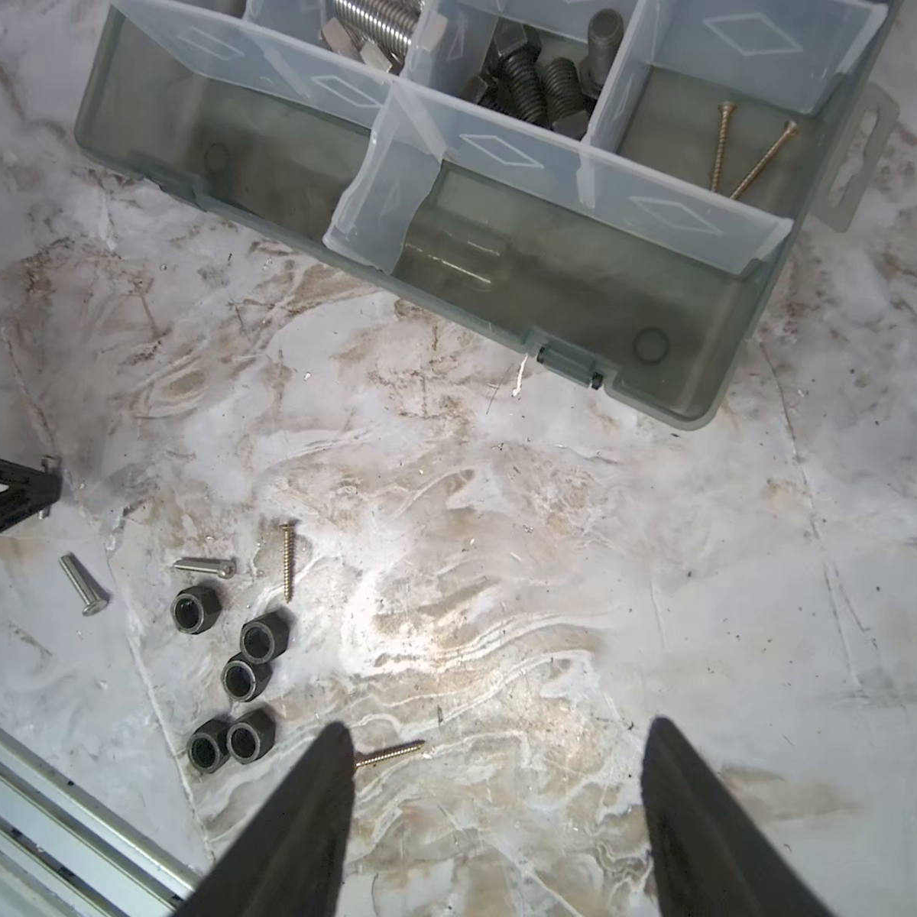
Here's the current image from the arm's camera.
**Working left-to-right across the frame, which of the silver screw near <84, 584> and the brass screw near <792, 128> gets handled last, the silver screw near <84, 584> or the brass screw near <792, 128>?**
the brass screw

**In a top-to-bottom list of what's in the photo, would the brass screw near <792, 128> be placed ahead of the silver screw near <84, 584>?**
yes

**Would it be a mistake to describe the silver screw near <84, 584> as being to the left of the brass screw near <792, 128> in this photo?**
no

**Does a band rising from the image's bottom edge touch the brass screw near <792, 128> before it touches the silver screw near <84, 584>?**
no

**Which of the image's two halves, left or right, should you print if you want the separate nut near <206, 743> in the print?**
left

